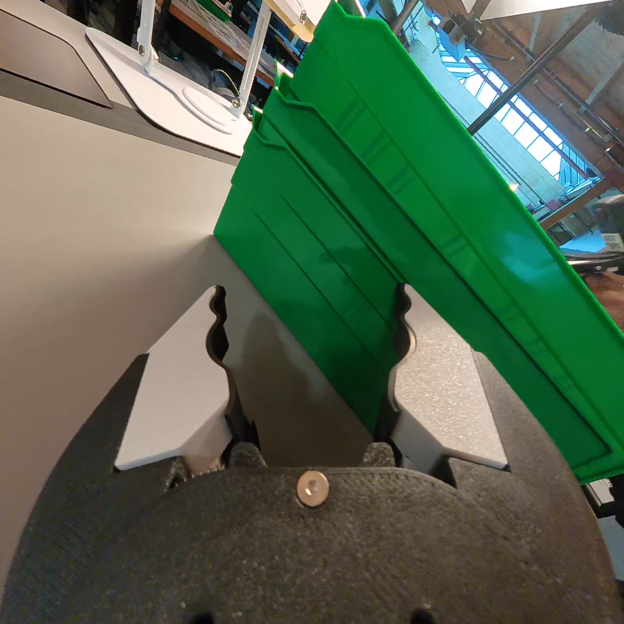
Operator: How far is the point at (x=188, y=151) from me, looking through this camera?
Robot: Maybe 28.2 centimetres.
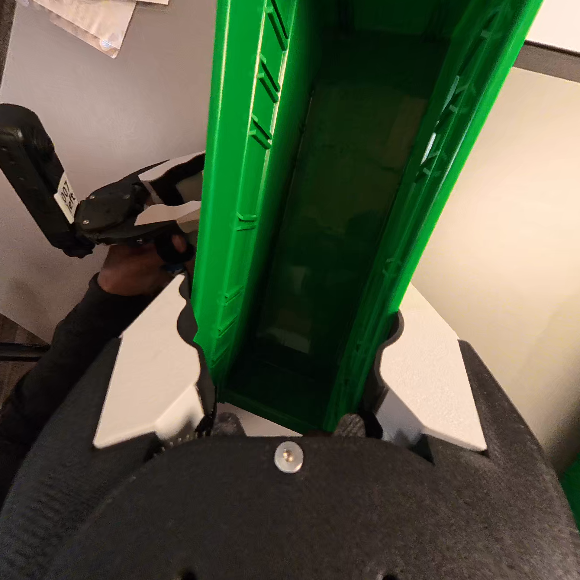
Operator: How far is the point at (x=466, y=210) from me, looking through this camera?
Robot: Maybe 26.2 centimetres.
